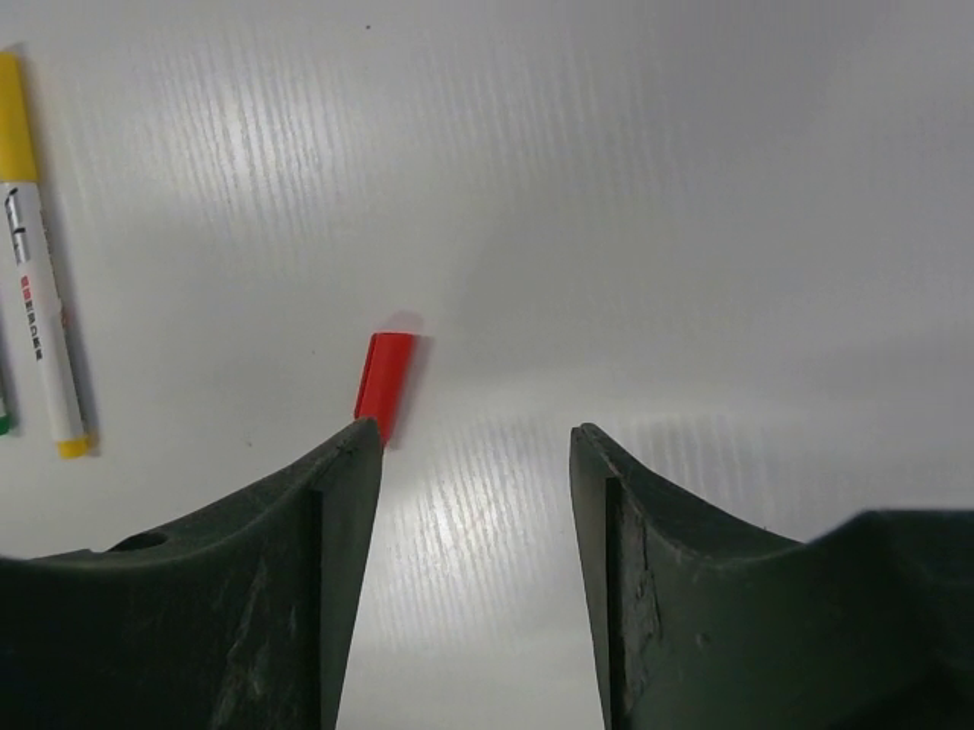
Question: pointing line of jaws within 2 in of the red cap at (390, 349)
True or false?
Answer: True

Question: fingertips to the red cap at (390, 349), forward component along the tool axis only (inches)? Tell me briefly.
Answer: 1.6 in forward.

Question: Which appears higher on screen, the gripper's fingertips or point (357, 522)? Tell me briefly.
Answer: In the photo, the gripper's fingertips appear higher than point (357, 522).

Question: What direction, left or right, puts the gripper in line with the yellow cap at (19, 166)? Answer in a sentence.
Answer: The answer is left.

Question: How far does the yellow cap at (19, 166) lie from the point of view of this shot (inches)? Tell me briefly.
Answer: Looks like 8.0 in.

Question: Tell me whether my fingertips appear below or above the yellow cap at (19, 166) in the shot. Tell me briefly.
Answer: In the shot, the fingertips are below the yellow cap at (19, 166).

